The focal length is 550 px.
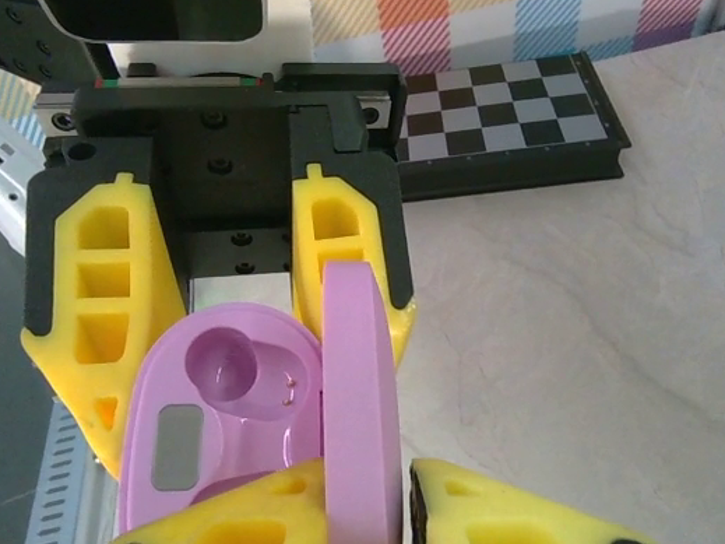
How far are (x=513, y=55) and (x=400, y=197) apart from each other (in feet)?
2.31

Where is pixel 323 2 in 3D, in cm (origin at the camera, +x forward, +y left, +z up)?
(64.8, 4.6, 31.7)

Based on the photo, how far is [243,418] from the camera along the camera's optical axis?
10.2 centimetres

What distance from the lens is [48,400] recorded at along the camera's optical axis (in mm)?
505

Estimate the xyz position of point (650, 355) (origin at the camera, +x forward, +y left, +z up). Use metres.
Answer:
(0.438, -0.233, -0.068)

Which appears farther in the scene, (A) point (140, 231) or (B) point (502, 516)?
(A) point (140, 231)

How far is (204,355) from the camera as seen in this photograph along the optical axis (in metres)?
0.11

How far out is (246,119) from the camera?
5.42 inches

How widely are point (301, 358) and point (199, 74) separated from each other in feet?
0.28

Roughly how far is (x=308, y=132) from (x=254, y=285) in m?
0.43

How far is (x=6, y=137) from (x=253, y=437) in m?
0.37

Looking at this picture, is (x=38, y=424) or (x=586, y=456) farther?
(x=38, y=424)

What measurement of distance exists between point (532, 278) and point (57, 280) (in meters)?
0.45

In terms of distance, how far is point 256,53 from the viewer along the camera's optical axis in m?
0.14

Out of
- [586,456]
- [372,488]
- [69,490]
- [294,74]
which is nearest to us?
[372,488]

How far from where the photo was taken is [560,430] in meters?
0.41

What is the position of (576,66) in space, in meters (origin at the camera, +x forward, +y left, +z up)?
(0.633, -0.248, 0.238)

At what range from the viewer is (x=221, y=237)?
0.539 ft

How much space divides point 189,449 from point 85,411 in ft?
0.09

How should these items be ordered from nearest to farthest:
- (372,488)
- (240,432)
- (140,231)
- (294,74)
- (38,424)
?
(372,488) < (240,432) < (140,231) < (294,74) < (38,424)

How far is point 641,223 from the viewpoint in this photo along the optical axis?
1.726ft

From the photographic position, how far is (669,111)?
24.50 inches

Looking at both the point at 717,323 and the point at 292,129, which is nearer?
the point at 292,129
